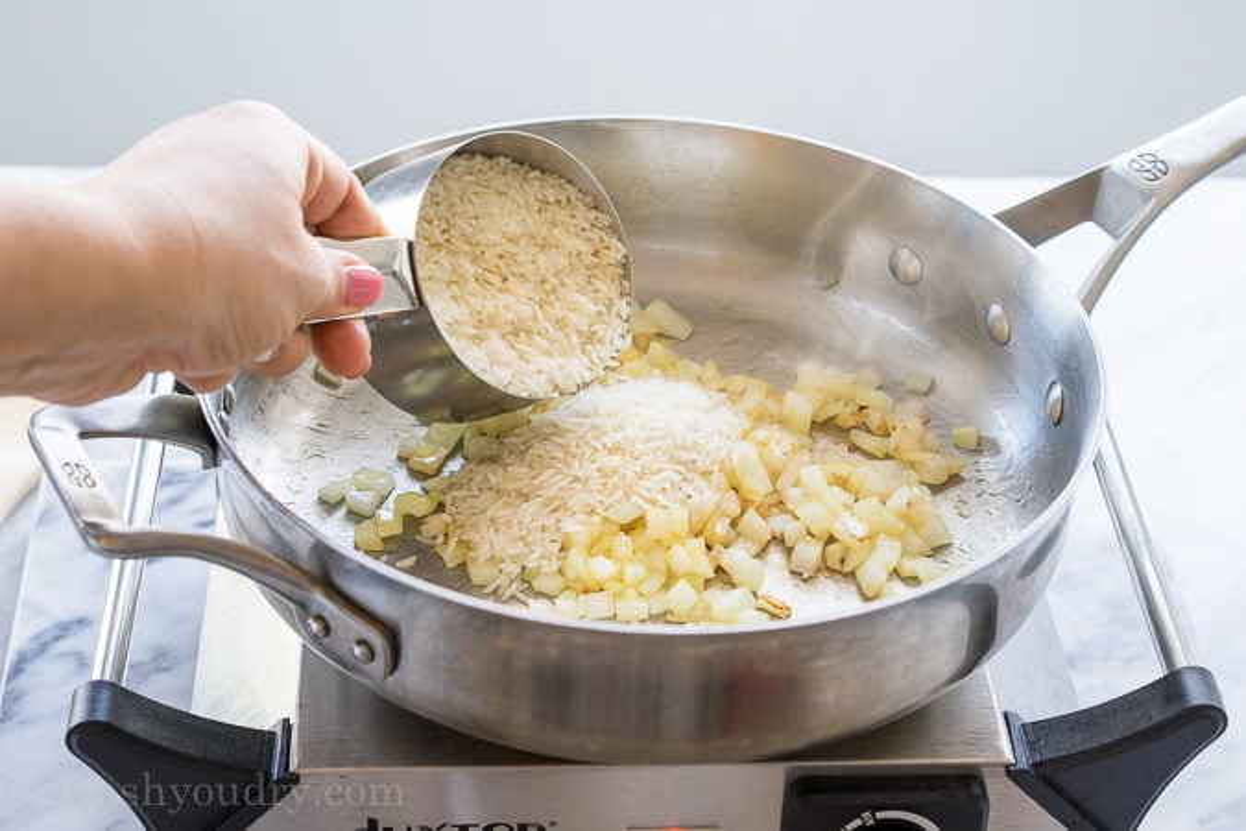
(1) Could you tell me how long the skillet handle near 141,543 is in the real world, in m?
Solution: 0.118
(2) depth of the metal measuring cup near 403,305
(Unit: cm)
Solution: 65.0
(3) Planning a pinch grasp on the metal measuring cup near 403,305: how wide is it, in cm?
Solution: 9.5
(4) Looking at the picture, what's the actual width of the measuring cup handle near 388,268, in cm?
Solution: 2.6
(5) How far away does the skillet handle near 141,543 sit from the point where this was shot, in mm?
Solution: 569
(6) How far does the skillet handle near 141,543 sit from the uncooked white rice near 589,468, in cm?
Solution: 16.8
